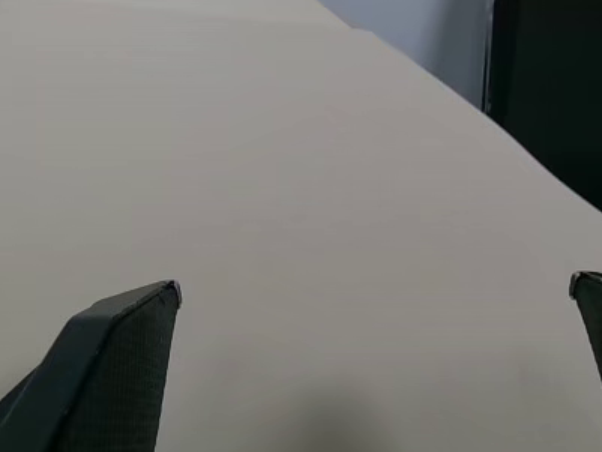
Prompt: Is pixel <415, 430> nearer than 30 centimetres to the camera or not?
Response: Yes

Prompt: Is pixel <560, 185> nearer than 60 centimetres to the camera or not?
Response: Yes

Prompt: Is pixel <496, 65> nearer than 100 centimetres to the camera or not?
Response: Yes

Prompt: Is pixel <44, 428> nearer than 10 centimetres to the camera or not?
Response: Yes

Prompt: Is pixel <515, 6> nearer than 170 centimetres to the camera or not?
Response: Yes

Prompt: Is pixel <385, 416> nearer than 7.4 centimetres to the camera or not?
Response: No

